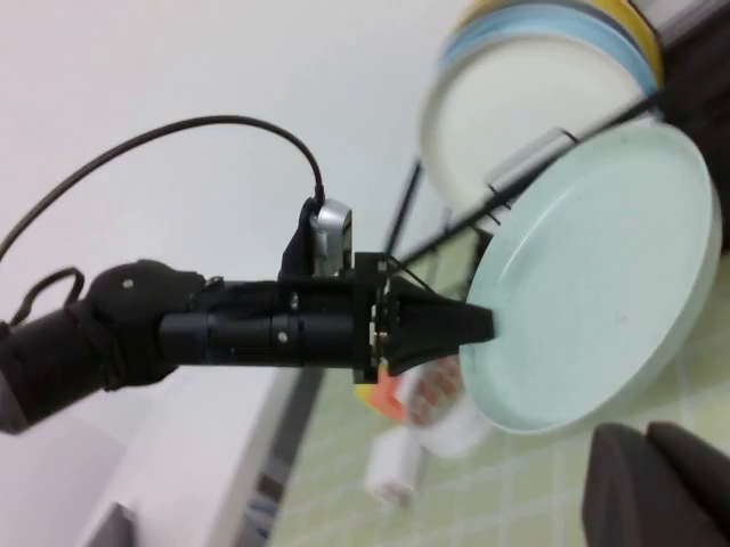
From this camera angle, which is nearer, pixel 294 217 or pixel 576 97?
pixel 576 97

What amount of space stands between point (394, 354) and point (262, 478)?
0.55m

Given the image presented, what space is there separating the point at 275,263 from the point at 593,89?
2.015ft

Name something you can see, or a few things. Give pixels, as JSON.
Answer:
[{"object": "plate", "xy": [592, 274]}]

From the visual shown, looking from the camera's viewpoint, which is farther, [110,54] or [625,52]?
[110,54]

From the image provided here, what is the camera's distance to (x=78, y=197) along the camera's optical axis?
1.07 metres

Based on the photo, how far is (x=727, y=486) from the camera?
0.09 meters

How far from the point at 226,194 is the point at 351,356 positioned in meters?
0.62

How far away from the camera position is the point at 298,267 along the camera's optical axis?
470 millimetres

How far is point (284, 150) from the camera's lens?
2.926 feet

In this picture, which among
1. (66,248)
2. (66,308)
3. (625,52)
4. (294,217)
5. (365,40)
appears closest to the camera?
(66,308)

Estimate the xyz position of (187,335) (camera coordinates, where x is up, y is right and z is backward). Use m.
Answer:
(-0.028, -0.104, -0.410)

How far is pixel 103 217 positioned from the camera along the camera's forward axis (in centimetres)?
108.3

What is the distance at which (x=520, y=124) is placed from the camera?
571mm

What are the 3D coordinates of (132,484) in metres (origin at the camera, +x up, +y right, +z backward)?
(-0.337, -0.393, -1.192)

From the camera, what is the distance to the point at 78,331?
1.332 feet

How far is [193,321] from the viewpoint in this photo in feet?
1.35

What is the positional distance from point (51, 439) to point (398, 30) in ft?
3.65
